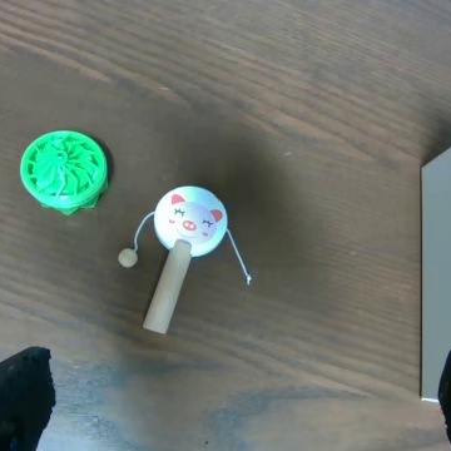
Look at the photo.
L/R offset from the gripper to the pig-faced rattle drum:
left: 35 mm
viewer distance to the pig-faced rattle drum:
279 mm
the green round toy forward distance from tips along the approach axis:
174 mm
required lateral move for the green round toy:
left
